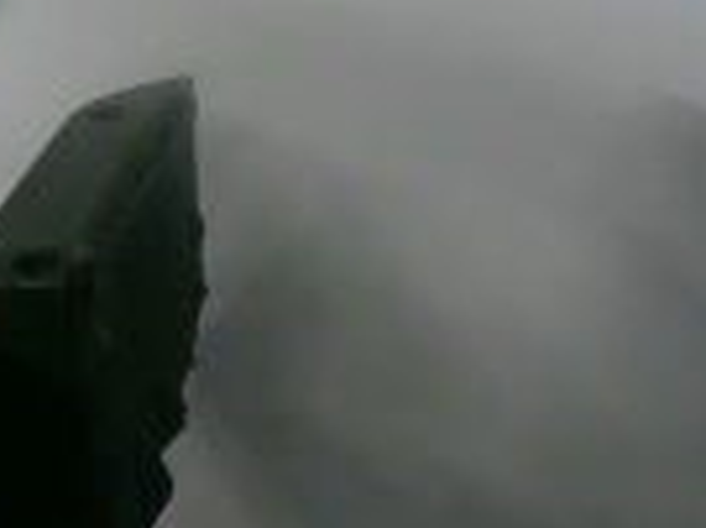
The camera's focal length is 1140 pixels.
what is distance of the point at (389, 13) to the camera
I need it in inches. A rough figure will do. Tell me briefly.
Answer: The depth of the point at (389, 13) is 5 in.
How much distance separates the camera from the point at (248, 117)? I need it in inches. A rough figure will do. Answer in a sentence.
Answer: The point at (248, 117) has a depth from the camera of 5 in.
What's the depth of the point at (645, 300) in this frame? I need it in inches. A rough figure will do. Tell me briefly.
Answer: The camera depth at the point at (645, 300) is 5 in.
Give the 3D distance separating the point at (389, 13) and the point at (217, 488). I need it in inches. A rough figure will do. Answer in a sentence.
Answer: Going straight from the point at (389, 13) to the point at (217, 488) covers 2 in.
I want to know how far the point at (217, 478) is from the camera. I need it in inches. A rough figure will do. Answer in a sentence.
Answer: The distance from the camera to the point at (217, 478) is 5 in.
How far would I have to move to get from the point at (645, 300) to the point at (248, 117) in a straight line? I need it in inches. A rough figure will do. Answer in a sentence.
Answer: Going straight from the point at (645, 300) to the point at (248, 117) covers 2 in.
From the viewpoint of this shot, is the point at (217, 488) under 3 in away? Answer yes or no.
Answer: No
